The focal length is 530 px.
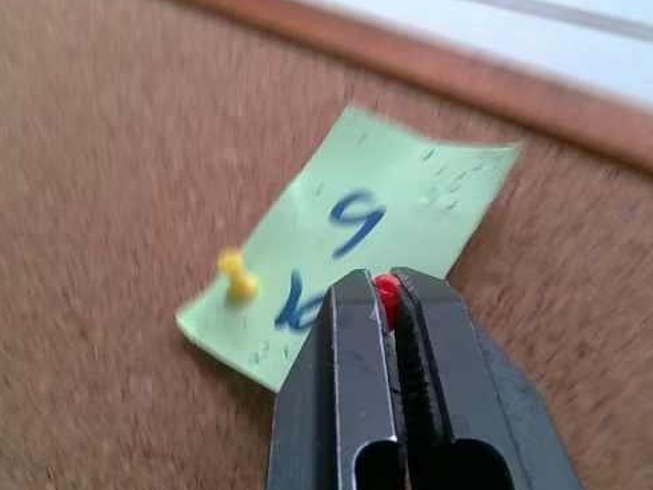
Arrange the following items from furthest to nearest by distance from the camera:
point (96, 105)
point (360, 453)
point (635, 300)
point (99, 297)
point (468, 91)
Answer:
point (96, 105), point (468, 91), point (99, 297), point (635, 300), point (360, 453)

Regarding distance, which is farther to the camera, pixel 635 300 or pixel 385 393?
pixel 635 300

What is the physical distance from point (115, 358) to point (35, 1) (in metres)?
0.185

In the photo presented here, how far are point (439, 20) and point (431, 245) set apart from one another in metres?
0.106

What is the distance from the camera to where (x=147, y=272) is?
5.37 inches

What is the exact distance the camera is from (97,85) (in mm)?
186

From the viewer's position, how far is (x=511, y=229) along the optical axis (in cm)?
12.8

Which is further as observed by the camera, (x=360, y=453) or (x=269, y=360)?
(x=269, y=360)

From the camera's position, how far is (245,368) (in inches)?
4.61

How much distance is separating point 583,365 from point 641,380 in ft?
0.036

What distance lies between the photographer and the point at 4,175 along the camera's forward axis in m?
0.166

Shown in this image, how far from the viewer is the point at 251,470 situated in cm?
10.5

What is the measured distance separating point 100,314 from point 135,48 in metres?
0.112

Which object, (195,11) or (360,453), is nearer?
(360,453)

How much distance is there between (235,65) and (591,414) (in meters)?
0.148

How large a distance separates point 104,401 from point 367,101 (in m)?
0.111

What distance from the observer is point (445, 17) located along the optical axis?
194 mm

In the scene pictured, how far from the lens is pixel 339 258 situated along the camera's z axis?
130mm

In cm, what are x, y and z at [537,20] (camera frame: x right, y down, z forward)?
(7.4, -7.9, 18.6)

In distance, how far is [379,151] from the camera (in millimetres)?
147

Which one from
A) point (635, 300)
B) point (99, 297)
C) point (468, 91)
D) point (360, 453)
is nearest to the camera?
point (360, 453)

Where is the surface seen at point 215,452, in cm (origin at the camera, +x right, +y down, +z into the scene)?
(-2.3, 4.4, 10.8)

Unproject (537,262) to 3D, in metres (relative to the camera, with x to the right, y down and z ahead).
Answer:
(0.049, 0.004, 0.122)
